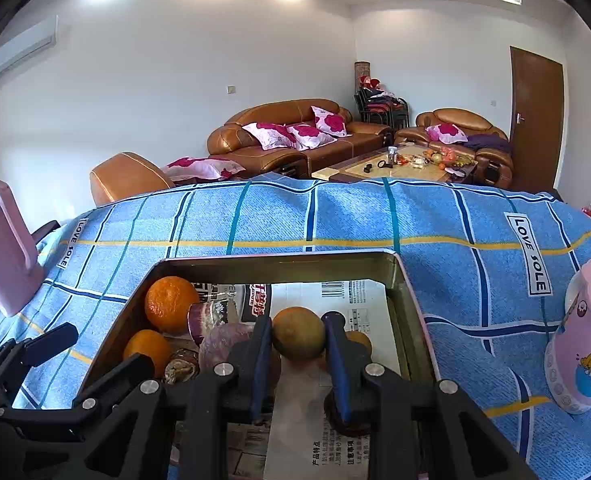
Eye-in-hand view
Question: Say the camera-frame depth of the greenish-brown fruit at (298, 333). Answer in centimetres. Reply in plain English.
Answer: The greenish-brown fruit at (298, 333) sits 10.2 centimeters from the camera.

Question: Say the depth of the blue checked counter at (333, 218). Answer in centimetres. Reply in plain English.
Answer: The blue checked counter at (333, 218) sits 22.8 centimeters from the camera.

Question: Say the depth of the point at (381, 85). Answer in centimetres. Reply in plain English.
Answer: The point at (381, 85) sits 337.0 centimeters from the camera.

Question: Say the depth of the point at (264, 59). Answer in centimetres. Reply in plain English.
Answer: The point at (264, 59) sits 235.2 centimeters from the camera.

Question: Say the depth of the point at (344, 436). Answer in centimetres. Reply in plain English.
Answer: The point at (344, 436) sits 10.4 centimeters from the camera.

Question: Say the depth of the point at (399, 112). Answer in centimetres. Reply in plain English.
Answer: The point at (399, 112) sits 313.6 centimeters from the camera.

